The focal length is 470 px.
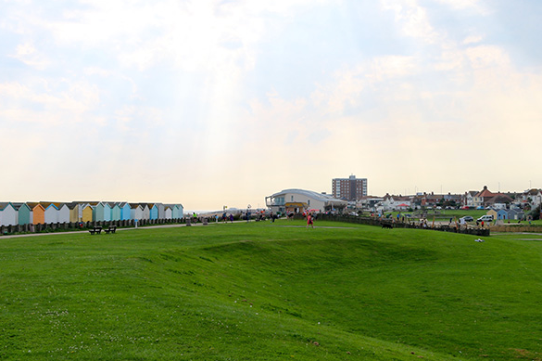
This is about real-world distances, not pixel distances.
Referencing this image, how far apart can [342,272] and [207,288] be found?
16.1m

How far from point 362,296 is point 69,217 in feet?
156

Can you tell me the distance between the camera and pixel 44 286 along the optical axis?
60.7ft

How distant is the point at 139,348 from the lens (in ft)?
41.6

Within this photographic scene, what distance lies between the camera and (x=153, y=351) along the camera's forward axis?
41.0ft

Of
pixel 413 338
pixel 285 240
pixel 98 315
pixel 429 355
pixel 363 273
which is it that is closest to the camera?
pixel 98 315

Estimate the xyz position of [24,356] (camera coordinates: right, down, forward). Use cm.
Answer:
(-601, 431, 1171)

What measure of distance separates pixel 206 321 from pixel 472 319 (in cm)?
1530

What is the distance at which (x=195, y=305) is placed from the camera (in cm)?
1766

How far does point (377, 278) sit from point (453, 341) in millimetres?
13654

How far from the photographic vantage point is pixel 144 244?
35939 millimetres

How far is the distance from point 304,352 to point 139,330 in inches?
197

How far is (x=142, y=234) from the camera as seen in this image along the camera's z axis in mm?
46769

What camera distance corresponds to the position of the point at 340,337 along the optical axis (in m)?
17.9

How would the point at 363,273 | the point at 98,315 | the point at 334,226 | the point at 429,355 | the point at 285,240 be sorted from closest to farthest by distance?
the point at 98,315 < the point at 429,355 < the point at 363,273 < the point at 285,240 < the point at 334,226

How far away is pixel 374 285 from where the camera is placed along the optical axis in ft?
106

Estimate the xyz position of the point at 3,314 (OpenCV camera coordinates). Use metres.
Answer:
(-8.30, 4.15, 14.94)

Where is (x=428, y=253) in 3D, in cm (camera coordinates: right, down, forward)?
(1479, 689, 4383)

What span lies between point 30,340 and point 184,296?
7081 mm

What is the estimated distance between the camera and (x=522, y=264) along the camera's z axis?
38841 millimetres

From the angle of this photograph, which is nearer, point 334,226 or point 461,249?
point 461,249

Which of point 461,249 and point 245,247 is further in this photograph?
point 461,249

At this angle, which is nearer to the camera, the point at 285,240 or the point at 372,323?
the point at 372,323
